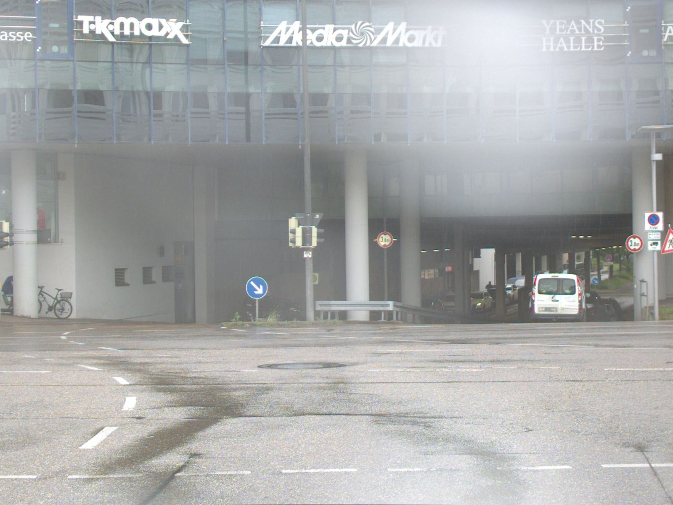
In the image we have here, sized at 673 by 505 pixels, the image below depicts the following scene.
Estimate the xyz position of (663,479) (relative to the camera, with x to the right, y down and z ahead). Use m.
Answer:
(2.08, 1.43, 9.20)

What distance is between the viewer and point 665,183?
50.3 meters

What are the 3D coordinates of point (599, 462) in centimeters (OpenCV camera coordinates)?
(180, 143, 989)

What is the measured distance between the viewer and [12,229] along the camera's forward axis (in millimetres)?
44012

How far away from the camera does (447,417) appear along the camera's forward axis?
42.4 feet

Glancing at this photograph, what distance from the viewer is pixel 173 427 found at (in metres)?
12.6

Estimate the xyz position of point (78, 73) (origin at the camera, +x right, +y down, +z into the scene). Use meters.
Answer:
(-7.96, -5.50, 44.46)

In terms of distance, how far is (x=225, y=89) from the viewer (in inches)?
1808

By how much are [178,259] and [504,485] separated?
48.7m

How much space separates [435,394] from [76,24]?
34.5 metres

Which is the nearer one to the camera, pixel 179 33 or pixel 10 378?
pixel 10 378

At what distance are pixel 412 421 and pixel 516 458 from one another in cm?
218

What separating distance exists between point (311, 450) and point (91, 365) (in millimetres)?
10745

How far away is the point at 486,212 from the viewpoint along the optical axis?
57.5 meters

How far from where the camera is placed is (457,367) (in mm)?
19280

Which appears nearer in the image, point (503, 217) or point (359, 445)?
point (359, 445)

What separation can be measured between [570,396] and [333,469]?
18.3 ft

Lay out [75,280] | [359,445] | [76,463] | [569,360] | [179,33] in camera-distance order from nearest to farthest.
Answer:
[76,463], [359,445], [569,360], [179,33], [75,280]

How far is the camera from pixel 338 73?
46.7 metres

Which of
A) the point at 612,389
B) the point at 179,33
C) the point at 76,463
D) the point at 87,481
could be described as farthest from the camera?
the point at 179,33

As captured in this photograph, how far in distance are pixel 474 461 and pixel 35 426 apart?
450 centimetres

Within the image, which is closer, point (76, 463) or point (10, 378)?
point (76, 463)

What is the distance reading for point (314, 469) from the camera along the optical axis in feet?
32.2
